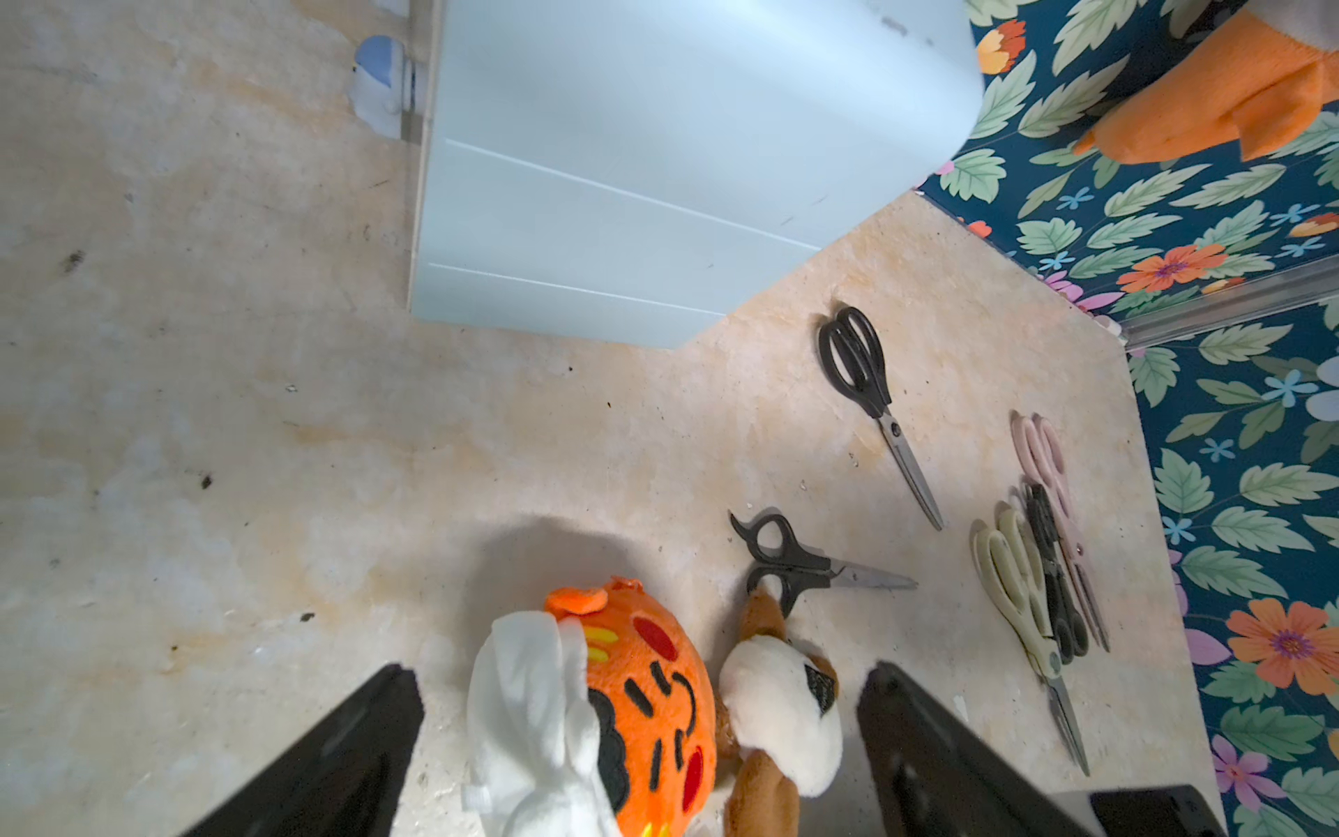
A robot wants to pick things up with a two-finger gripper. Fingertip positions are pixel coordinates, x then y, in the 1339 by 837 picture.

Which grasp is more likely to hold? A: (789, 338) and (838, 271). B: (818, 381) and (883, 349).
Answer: B

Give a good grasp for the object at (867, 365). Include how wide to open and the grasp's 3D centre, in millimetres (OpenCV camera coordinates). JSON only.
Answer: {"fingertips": [[850, 303], [883, 424]], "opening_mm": 88, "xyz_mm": [162, -40, 345]}

